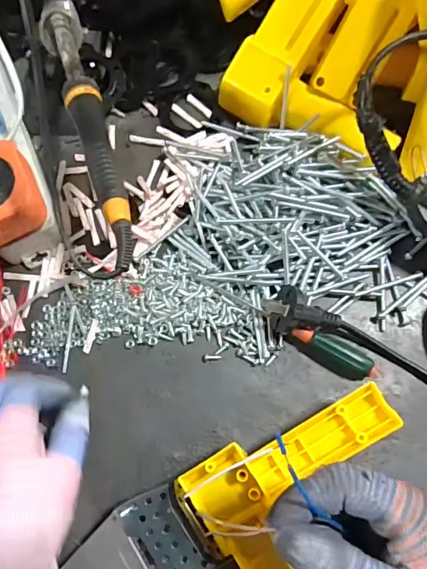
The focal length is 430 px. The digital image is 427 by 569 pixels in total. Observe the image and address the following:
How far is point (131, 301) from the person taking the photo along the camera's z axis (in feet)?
1.101

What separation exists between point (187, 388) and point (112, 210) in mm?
144

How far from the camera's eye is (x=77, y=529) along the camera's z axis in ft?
0.949

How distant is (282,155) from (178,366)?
0.589ft

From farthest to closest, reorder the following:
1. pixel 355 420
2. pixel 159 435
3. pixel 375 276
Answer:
pixel 375 276
pixel 159 435
pixel 355 420

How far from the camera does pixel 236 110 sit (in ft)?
1.264

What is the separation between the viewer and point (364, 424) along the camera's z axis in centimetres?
28.2

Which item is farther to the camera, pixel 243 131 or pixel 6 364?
pixel 243 131

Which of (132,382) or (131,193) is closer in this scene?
(132,382)

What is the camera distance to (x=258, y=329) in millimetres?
328

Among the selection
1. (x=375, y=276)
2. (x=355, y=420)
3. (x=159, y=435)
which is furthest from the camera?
(x=375, y=276)

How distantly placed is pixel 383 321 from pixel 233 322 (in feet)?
0.373

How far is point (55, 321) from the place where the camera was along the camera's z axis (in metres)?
0.338

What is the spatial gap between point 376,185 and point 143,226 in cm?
18.1

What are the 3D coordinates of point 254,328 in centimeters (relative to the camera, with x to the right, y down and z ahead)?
(3.1, 3.7, 32.9)

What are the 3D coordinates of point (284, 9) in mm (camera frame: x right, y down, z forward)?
(51, -205, 369)

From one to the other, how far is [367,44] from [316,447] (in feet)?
0.961

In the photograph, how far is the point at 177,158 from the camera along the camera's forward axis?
0.373 meters

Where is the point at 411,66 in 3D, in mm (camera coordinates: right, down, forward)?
(153, -166, 383)

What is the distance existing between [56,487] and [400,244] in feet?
1.006

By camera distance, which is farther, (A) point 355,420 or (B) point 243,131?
(B) point 243,131

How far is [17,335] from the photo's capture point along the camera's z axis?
33.4 cm

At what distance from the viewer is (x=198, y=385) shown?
1.054 feet
